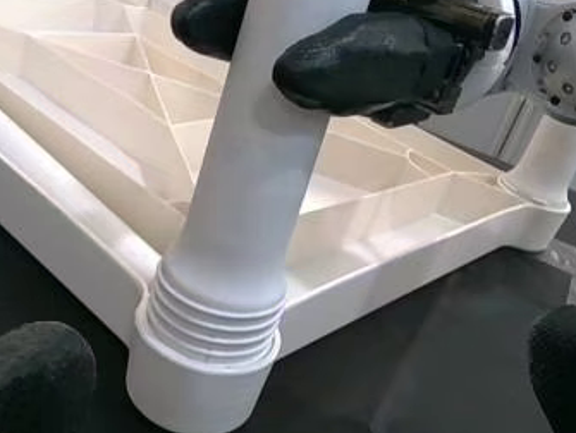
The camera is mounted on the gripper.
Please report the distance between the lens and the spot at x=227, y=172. 22cm
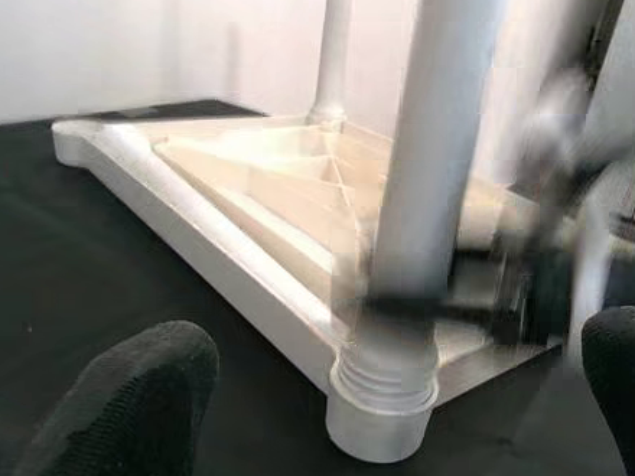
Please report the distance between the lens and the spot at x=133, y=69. 83cm
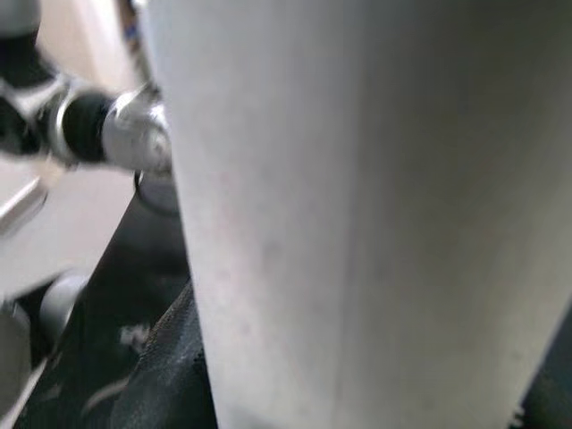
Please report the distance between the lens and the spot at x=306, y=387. 6cm
